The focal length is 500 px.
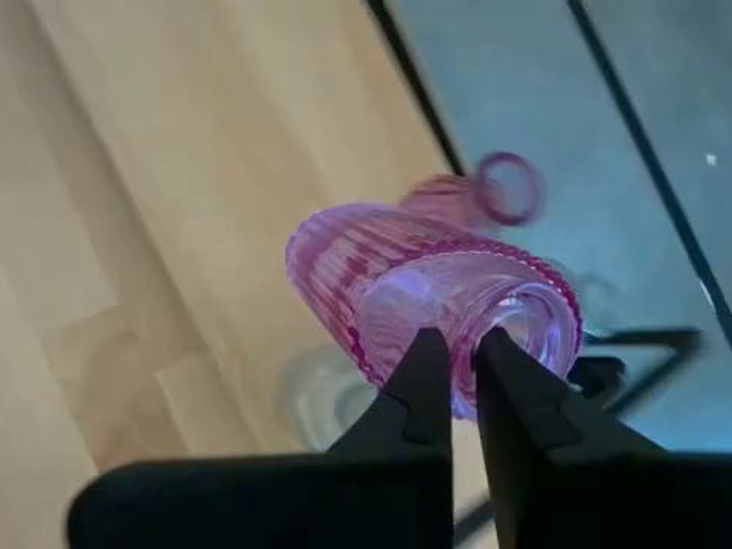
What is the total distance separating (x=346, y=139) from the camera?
334mm

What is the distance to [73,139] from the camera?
1.085ft

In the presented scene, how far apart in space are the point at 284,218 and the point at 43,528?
0.728ft

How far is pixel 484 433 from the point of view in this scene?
0.088 meters

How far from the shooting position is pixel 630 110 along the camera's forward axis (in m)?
1.534

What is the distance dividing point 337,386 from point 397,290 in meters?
0.192

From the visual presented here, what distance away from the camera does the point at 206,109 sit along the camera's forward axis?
0.312 metres

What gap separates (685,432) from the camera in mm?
1410

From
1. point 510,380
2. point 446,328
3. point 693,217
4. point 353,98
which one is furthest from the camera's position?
point 693,217

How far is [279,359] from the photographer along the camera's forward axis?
0.299 metres

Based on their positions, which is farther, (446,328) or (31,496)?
(31,496)

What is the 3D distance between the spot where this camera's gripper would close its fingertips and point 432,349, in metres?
0.017

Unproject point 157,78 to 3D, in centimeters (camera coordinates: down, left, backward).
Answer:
(-11.8, 12.4, -30.7)

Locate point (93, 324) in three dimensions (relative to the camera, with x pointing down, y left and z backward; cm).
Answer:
(3.0, 16.6, -31.7)

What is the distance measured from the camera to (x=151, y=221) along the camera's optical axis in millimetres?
293

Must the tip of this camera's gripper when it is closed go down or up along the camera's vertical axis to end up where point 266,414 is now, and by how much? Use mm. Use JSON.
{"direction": "down", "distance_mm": 62}

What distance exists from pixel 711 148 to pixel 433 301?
1.948m

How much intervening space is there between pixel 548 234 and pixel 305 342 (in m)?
1.226

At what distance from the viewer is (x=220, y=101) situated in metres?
0.315

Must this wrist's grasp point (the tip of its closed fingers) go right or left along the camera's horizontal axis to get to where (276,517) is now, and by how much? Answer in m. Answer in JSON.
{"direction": "left", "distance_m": 0.026}

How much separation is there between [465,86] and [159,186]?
1260mm

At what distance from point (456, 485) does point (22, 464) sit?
0.273 meters

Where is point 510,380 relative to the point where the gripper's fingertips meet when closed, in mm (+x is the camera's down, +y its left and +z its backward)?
(-2, -4, 29)

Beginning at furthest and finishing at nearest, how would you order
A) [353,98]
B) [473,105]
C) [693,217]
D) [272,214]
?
1. [693,217]
2. [473,105]
3. [353,98]
4. [272,214]

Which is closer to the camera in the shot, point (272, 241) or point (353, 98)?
point (272, 241)

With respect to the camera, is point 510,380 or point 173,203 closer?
point 510,380

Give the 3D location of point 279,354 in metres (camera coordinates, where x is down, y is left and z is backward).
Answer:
(0.047, 0.050, -0.300)
